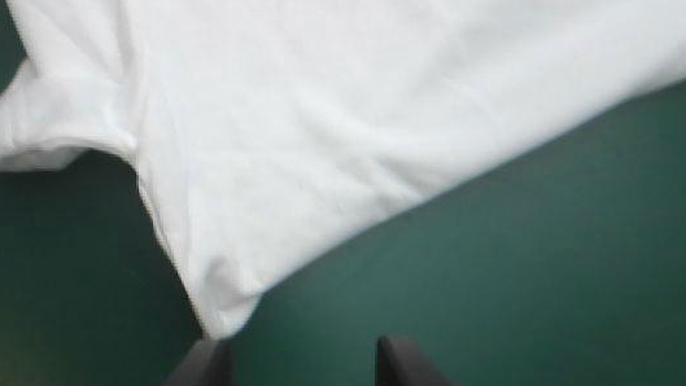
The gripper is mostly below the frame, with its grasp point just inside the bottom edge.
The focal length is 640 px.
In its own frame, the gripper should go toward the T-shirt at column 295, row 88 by 2 millimeters left and 26 millimeters up.
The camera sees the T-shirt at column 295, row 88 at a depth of 272 millimeters.
